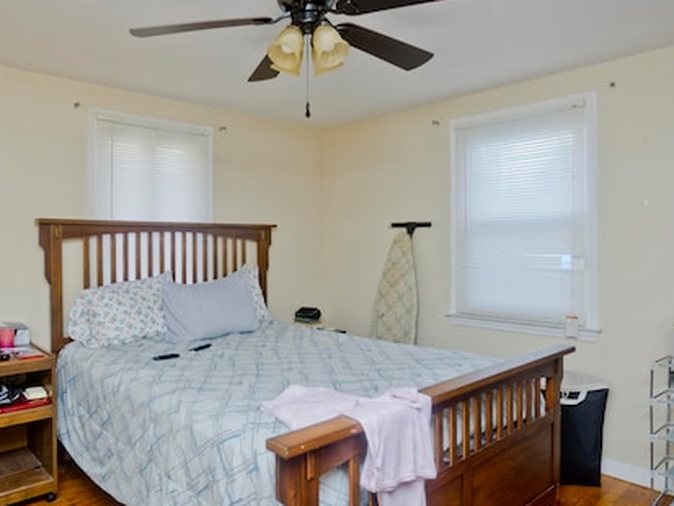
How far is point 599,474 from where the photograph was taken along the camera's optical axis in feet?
9.92

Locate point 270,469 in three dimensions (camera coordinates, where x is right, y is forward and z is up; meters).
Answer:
(-0.20, 1.45, -0.62)

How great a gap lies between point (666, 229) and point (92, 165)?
332cm

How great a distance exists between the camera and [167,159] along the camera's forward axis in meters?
3.47

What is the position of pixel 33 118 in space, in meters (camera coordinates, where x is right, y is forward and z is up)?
(-1.82, 2.83, 0.81)

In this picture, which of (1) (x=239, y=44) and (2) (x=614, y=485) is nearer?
(1) (x=239, y=44)

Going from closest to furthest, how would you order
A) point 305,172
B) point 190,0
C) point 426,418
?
point 426,418
point 190,0
point 305,172

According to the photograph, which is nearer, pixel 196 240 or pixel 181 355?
pixel 181 355

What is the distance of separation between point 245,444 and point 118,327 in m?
1.60

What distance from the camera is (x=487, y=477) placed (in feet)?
6.85

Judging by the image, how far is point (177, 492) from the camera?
67.9 inches

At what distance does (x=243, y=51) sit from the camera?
266 centimetres

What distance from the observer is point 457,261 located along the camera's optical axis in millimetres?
3793

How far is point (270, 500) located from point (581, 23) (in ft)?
8.14

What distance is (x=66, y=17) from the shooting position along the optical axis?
2147mm

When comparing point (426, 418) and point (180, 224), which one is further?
point (180, 224)

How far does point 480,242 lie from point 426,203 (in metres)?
0.50

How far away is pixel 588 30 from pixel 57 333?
10.7 ft

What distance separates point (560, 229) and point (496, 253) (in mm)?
424

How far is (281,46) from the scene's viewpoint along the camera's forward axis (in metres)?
1.78

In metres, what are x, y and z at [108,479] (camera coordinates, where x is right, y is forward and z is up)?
(-1.05, 2.21, -1.04)

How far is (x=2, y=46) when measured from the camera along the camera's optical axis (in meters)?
2.41

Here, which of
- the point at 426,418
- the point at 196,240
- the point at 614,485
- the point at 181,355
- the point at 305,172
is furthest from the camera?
the point at 305,172
